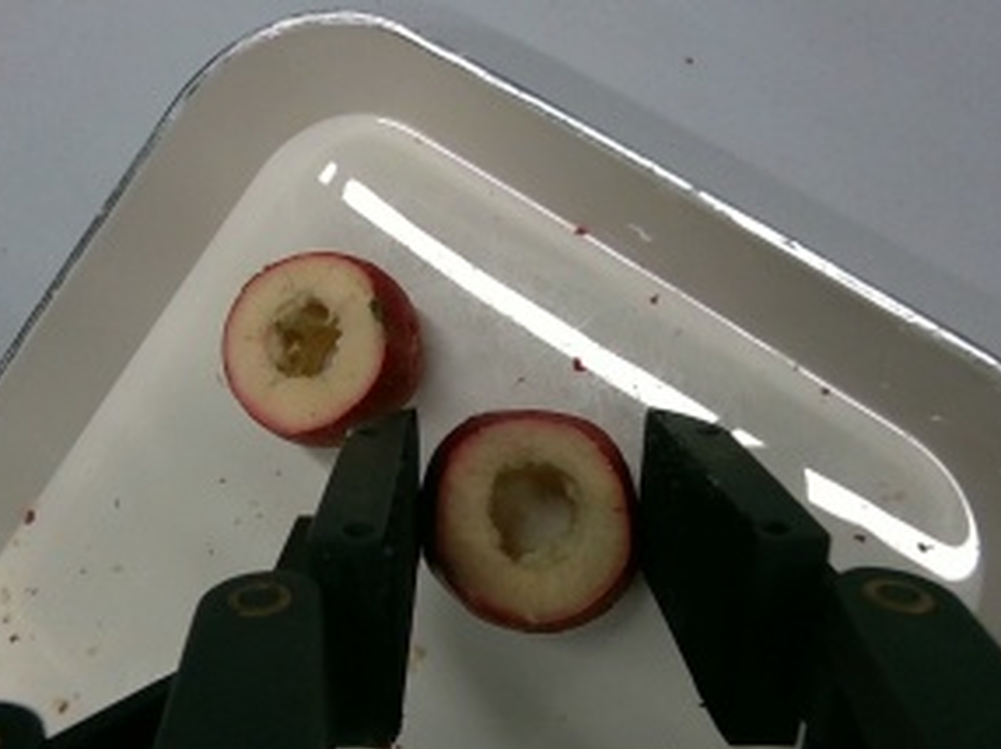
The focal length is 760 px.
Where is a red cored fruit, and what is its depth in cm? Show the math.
Location: (323, 337)
Edges: (234, 394), (404, 296)
Span in the image = sqrt((404 - 234)**2 + (394 - 296)**2) = 196 px
True span ~ 2.9 cm
Depth = focal length * true span / span in the image = 760 * 2.9 / 196 = 11.2 cm
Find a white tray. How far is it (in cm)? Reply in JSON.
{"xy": [341, 141], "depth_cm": 13.5}
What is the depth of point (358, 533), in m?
0.07
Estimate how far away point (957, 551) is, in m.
0.10
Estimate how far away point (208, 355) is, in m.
0.14
